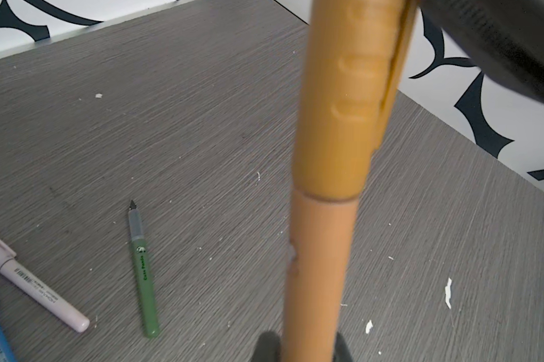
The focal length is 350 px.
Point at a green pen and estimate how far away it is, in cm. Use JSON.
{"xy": [138, 242], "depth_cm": 31.9}
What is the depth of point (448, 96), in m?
0.651
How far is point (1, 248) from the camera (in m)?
0.287
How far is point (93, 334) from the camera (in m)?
0.272
